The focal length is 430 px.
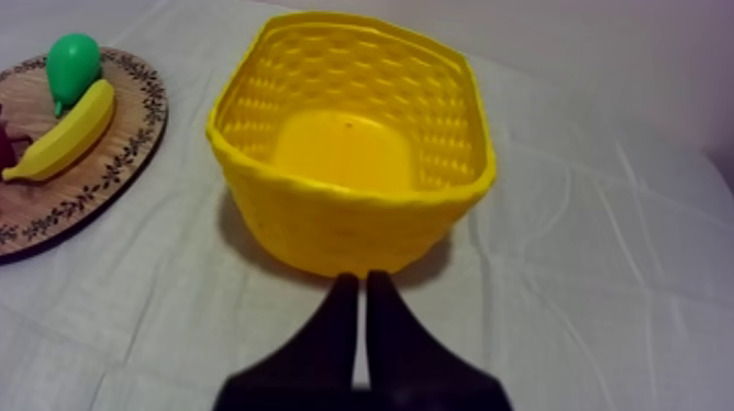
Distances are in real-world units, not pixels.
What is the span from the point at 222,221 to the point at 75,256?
0.12m

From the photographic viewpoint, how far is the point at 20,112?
1.122 ft

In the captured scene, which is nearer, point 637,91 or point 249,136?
point 249,136

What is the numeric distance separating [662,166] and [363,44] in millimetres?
488

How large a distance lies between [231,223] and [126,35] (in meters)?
0.35

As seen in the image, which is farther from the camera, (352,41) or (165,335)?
(352,41)

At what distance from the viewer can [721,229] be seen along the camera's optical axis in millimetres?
472

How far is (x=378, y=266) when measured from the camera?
279mm

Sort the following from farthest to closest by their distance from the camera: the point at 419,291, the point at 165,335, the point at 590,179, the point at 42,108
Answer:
1. the point at 590,179
2. the point at 42,108
3. the point at 419,291
4. the point at 165,335

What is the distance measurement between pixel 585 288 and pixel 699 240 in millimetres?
260

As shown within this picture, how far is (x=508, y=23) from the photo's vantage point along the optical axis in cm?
57.4

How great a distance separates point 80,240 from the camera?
10.78 inches

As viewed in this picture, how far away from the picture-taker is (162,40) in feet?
1.53

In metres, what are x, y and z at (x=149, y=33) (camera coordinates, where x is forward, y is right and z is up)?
(0.476, -0.286, 0.225)

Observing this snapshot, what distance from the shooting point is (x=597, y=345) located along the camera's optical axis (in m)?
0.31

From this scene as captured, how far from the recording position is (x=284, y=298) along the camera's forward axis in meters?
0.29

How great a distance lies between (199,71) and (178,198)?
18.7 cm

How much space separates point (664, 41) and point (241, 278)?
0.70 meters

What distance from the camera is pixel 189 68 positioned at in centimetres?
43.7

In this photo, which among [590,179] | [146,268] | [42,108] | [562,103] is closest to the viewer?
[146,268]

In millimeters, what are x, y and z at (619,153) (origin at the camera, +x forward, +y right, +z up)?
(521, 353, 74)

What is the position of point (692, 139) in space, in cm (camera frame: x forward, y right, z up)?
(62.7, 61.3, 12.7)

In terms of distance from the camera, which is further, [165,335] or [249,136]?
[249,136]
